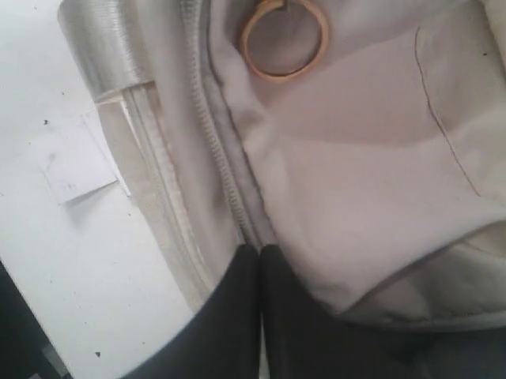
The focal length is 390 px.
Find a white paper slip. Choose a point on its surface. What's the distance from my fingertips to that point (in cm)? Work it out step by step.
Where the fingertips would meet: pixel (257, 280), depth ≈ 12.0 cm
White paper slip: pixel (73, 163), depth ≈ 28.5 cm
Ahead = object depth - fingertip depth = 28.5 - 12.0 = 16.5 cm
Right of the fingertips ≈ -13.2 cm
Down from the fingertips ≈ -3.9 cm
Distance = sqrt(ahead^2 + right^2 + down^2) = sqrt(16.5^2 + (-13.2)^2 + (-3.9)^2) = 21.5 cm
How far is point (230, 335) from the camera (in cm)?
7.3
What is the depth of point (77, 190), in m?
0.287
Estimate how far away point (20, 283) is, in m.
0.285
